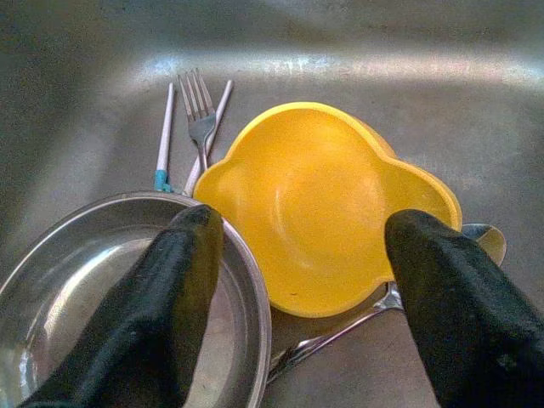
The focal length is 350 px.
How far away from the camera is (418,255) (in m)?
0.083

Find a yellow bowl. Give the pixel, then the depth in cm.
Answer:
[319, 209], 19.3 cm

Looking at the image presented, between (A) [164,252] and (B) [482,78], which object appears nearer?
(A) [164,252]

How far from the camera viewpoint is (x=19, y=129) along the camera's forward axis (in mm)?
217

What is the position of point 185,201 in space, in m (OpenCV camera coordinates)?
(-0.049, 0.001, 0.197)

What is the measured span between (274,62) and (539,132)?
0.612 feet

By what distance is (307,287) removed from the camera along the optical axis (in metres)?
0.179

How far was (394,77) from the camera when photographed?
250 mm

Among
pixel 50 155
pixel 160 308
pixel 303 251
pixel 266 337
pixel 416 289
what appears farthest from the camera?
pixel 50 155

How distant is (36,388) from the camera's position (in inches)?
7.26

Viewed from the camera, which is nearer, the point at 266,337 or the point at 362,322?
the point at 266,337

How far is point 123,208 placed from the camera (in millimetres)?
198

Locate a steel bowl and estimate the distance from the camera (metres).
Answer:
[83, 293], 0.202 metres

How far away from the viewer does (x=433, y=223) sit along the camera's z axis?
0.288 ft

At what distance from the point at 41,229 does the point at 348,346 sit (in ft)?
0.676

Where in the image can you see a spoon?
[484, 240]

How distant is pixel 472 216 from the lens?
0.681ft

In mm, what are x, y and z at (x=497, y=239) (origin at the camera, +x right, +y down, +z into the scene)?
(125, 22, 188)

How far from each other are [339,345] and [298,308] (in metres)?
0.043

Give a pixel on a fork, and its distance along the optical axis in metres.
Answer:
(196,110), 0.260 metres

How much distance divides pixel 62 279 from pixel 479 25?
0.302 metres
